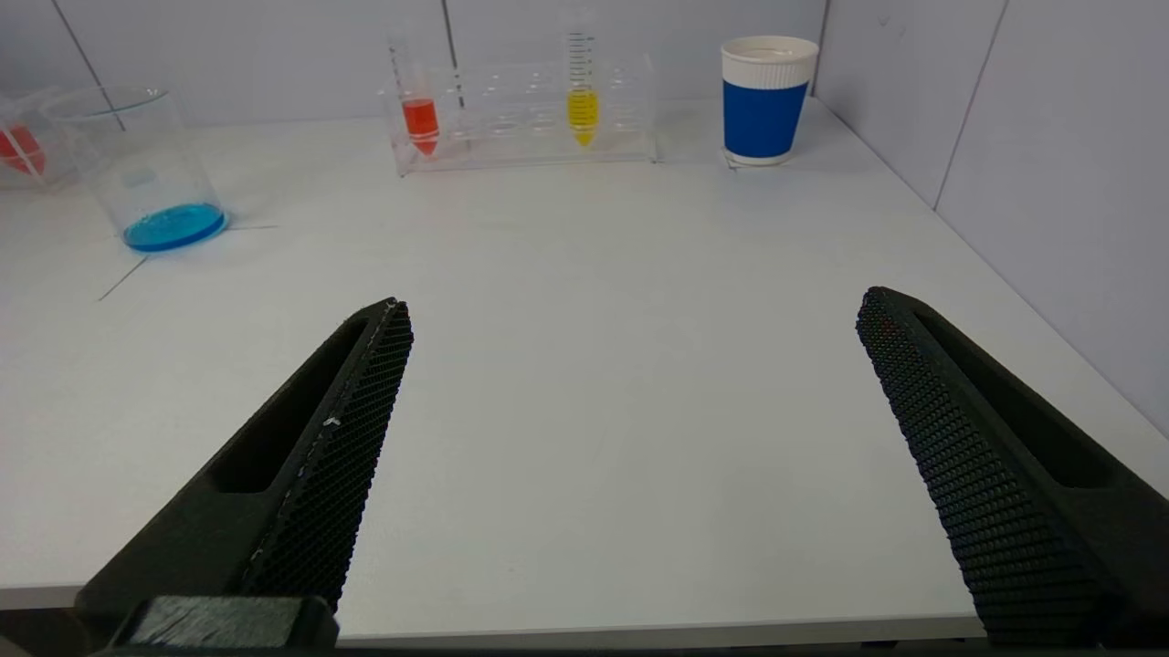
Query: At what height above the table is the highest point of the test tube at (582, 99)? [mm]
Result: 105 millimetres
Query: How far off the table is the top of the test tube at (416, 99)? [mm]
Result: 72 millimetres
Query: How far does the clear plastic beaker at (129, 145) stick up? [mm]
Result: 104 millimetres
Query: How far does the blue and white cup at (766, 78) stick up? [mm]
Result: 93 millimetres
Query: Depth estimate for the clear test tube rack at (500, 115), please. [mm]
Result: 557 millimetres
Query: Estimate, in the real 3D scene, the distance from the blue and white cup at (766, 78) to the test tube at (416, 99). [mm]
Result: 299 millimetres
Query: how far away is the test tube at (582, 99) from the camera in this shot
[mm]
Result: 517 millimetres
